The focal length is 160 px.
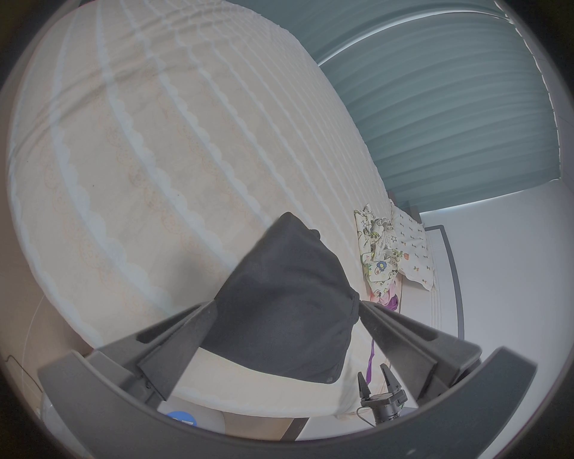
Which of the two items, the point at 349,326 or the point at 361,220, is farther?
the point at 361,220

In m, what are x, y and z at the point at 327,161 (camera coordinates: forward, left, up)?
(0.406, -0.114, 0.191)

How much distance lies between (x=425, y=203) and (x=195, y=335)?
6.741 feet

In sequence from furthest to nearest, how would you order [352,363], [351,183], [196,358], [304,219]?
[351,183]
[352,363]
[304,219]
[196,358]

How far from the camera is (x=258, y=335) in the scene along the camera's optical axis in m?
0.160

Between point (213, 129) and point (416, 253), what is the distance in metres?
1.265

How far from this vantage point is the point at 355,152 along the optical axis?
68.4 cm

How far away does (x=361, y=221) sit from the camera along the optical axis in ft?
1.544

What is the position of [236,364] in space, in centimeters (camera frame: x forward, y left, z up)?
(14.2, 5.9, -15.8)

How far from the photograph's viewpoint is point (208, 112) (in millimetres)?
173

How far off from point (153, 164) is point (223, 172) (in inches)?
3.28

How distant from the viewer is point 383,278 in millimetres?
428

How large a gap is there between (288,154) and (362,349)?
1.975 feet

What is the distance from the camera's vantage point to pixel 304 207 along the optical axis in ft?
0.946

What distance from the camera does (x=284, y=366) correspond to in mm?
172

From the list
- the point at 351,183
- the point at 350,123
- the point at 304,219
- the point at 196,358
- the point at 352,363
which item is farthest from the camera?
the point at 350,123

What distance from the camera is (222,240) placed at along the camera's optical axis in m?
0.166

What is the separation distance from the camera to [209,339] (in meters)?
0.124

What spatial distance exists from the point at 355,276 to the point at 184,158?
455 mm

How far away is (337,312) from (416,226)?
1.359 m

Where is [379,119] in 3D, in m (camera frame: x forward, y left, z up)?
(1.069, -0.824, 0.973)

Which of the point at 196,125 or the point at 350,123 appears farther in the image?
the point at 350,123

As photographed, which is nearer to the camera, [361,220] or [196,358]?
[196,358]
